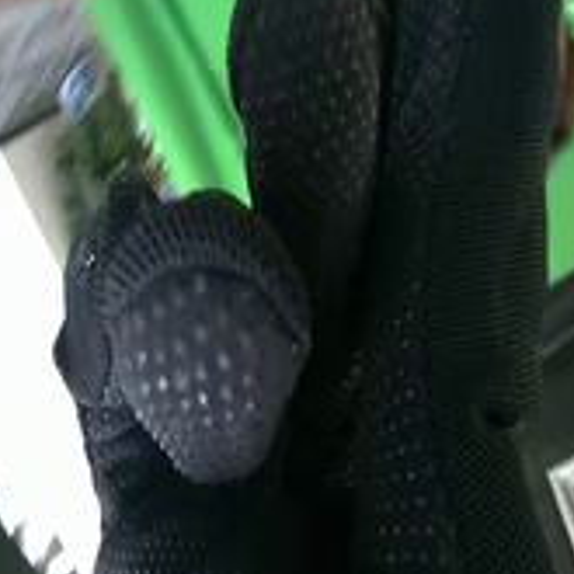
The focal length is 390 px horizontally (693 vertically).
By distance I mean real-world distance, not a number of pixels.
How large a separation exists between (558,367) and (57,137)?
288.2 centimetres

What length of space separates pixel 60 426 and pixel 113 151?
798 mm

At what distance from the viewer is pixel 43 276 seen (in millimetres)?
1674

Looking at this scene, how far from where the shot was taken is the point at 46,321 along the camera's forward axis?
5.662 ft

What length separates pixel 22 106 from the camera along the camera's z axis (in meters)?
1.588

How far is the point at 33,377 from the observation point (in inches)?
70.43

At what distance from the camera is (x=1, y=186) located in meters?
1.591

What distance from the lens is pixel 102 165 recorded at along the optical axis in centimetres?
188.5

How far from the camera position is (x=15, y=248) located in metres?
1.649

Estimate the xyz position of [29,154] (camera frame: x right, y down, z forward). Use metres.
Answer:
(-1.134, -0.328, 1.666)

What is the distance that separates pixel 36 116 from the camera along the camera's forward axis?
1719mm

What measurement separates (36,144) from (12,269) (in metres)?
0.332

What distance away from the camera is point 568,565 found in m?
1.949

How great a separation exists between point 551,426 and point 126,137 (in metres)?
2.519

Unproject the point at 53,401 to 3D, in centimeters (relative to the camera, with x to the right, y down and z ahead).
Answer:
(-111.8, 30.9, 181.9)

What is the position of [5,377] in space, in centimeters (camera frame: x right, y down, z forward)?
(-134.0, 24.2, 179.0)
